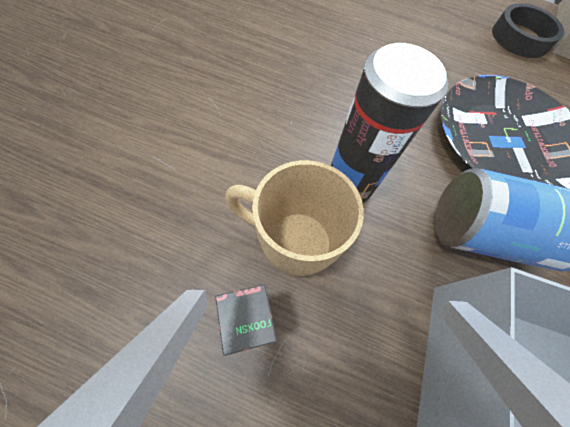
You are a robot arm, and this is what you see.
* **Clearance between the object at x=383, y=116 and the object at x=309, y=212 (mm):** 24mm
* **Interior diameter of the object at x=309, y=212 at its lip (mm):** 70mm
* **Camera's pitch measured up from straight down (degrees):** 26 degrees
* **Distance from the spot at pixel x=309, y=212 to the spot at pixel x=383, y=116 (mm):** 113mm
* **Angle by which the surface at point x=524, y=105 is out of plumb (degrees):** 68 degrees
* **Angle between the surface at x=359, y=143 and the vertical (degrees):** 0 degrees
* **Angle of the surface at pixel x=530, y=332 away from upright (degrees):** 90 degrees
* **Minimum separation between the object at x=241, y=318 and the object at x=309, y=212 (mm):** 21mm
